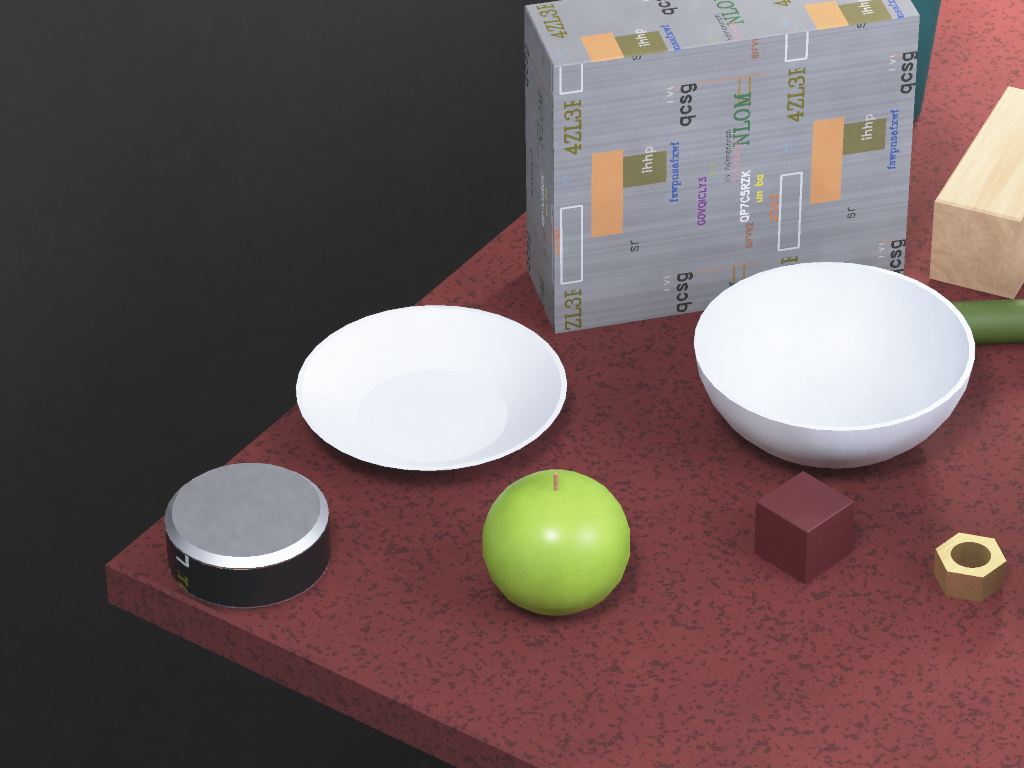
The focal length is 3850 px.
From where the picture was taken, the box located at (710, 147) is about 2.11 metres away.
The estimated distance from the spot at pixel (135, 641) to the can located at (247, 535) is 0.66 metres.
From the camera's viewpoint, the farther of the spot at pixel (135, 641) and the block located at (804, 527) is the spot at pixel (135, 641).
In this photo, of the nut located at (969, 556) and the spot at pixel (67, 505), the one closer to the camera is the nut located at (969, 556).
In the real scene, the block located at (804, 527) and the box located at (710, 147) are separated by 0.25 metres, point to point.
